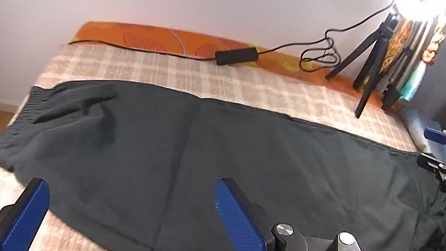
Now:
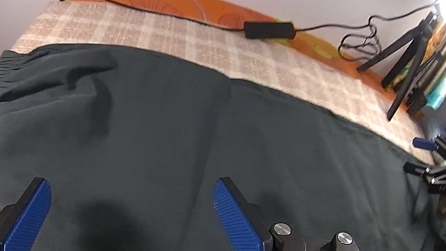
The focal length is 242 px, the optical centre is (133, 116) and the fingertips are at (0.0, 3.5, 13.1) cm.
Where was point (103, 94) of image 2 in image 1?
[109, 115]
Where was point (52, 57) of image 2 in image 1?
[70, 91]
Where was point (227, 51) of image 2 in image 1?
[200, 78]
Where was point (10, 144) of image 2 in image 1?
[48, 151]
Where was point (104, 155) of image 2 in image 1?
[111, 156]
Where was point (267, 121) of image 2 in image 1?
[228, 128]
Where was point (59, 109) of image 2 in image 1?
[79, 127]
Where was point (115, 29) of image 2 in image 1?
[114, 67]
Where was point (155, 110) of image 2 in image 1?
[144, 125]
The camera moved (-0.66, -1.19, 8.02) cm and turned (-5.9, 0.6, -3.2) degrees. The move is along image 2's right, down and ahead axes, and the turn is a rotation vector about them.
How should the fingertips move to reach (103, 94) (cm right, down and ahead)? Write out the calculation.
Same point in image 1: (109, 115)
Lens distortion: small
With the camera's turn undone = (109, 115) rotated by (5.9, -0.6, 3.2) degrees = (107, 89)
Parallax in y = 89 − 94 = -5 px, too small to triangulate
Depth by eye ≈ 17.5 cm
Right of the camera = (x − centre x) × depth / focal length = (103 − 133) × 17.5 / 242 = -2.2 cm
Down from the camera = (y − centre y) × depth / focal length = (94 − 116) × 17.5 / 242 = -1.6 cm
From the fingertips = (right, down, depth) − fingertips = (-2.2, -1.6, 17.5) − (0.0, 3.5, 13.1) = (-2.2, -5.1, 4.4) cm
Between the fingers? no
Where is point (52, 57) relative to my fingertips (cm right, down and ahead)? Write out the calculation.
Same point in image 1: (70, 91)
Lens distortion: too large to triangulate
Depth by eye ≈ 18.5 cm
Right of the camera ≈ -6.6 cm
Down from the camera ≈ -4.8 cm
From the fingertips = (right, down, depth) − fingertips = (-6.6, -4.8, 18.5) − (0.0, 3.5, 13.1) = (-6.6, -8.3, 5.4) cm
Between the fingers? no
